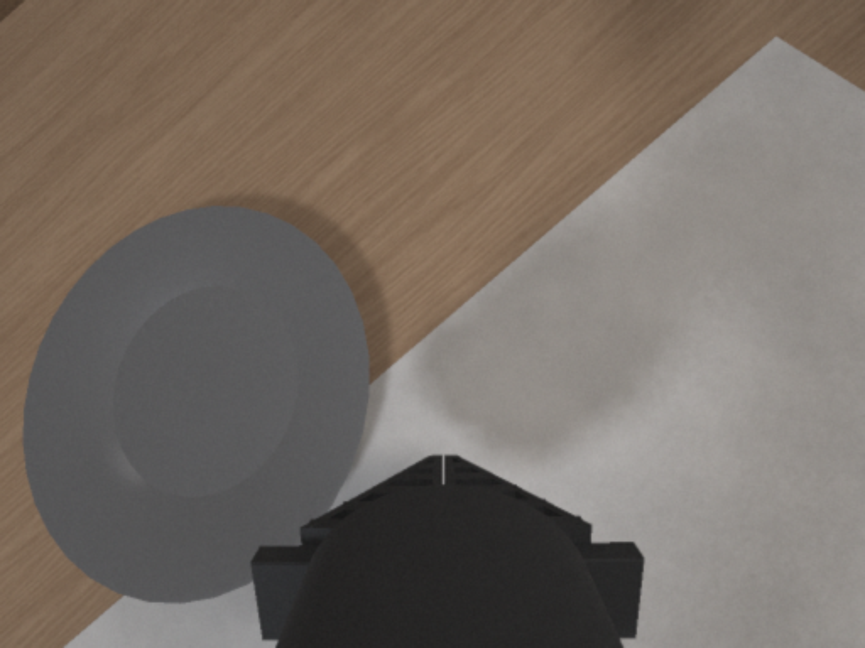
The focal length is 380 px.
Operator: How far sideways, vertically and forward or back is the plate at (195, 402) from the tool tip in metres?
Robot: 0.127 metres to the left, 0.006 metres up, 0.045 metres forward
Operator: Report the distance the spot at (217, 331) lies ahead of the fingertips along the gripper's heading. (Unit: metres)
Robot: 0.059 metres
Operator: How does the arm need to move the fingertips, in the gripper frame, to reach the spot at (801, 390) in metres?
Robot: 0.145 metres to the right, 0.027 metres up, 0.012 metres forward
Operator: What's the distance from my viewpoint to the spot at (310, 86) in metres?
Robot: 0.227 metres
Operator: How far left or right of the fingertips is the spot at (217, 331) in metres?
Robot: 0.119 metres to the left
